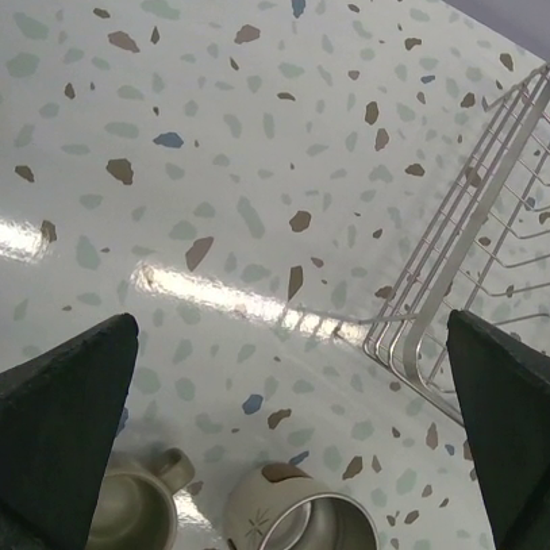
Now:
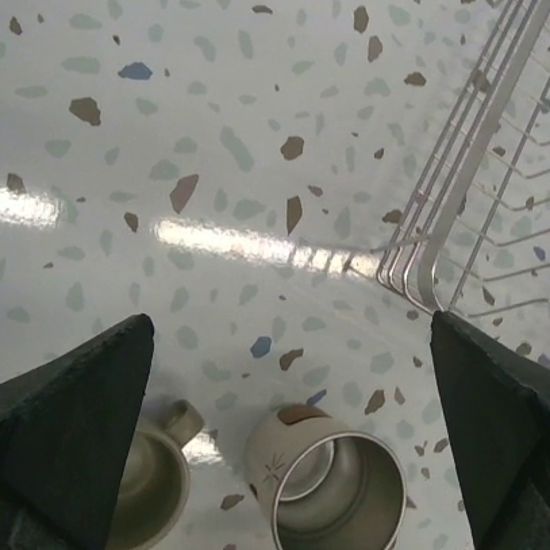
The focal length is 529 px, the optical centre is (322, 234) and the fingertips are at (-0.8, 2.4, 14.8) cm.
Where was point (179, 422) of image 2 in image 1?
[171, 470]
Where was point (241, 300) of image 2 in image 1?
[239, 358]
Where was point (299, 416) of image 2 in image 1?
[283, 475]
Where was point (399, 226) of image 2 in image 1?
[387, 301]
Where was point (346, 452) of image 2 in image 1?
[323, 513]
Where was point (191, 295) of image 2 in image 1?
[194, 348]
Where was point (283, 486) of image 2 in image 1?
[266, 542]
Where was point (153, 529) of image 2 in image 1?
out of view
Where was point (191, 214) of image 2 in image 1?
[202, 273]
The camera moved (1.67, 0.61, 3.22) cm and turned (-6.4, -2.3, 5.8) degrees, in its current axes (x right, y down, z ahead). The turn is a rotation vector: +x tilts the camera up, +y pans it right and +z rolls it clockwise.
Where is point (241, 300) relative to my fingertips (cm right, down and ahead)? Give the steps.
Same point in image 1: (239, 358)
Lens distortion: small
Corrected for the turn = (239, 358) rotated by (6.4, 2.3, -5.8) degrees = (272, 303)
Disparity in x = 272 - 241 = 31 px
Pixels from centre = 272 - 322 = -50 px
Depth = (focal length * move right - pixels from centre * move ahead) / disparity = (529 * 1.67 - (-50) * 3.22) / 31 = (883.43 - (-161)) / 31 = 1044.43 / 31 = 33.7 cm
Right of the camera = (x - centre x) * depth / focal length = (241 - 322) * 33.7 / 529 = -5.2 cm
Down from the camera = (y - centre y) * depth / focal length = (300 - 234) * 33.7 / 529 = 4.2 cm
Offset = (right, down, depth) - fingertips = (-5.2, 4.2, 33.7) - (-0.8, 2.4, 14.8) = (-4.4, 1.8, 18.9) cm
Would the fingertips close on that exact spot? no
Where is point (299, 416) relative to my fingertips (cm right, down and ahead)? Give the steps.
Same point in image 1: (283, 475)
Lens distortion: small
Corrected for the turn = (283, 475) rotated by (6.4, 2.3, -5.8) degrees = (326, 408)
Disparity in x = 326 - 299 = 27 px
Pixels from centre = 326 - 322 = 4 px
Depth = (focal length * move right - pixels from centre * move ahead) / disparity = (529 * 1.67 - 4 * 3.22) / 27 = (883.43 - 12.88) / 27 = 870.55 / 27 = 32.2 cm
Right of the camera = (x - centre x) * depth / focal length = (299 - 322) * 32.2 / 529 = -1.4 cm
Down from the camera = (y - centre y) * depth / focal length = (416 - 234) * 32.2 / 529 = 11.1 cm
Offset = (right, down, depth) - fingertips = (-1.4, 11.1, 32.2) - (-0.8, 2.4, 14.8) = (-0.6, 8.7, 17.4) cm
Would the fingertips close on that exact spot? no
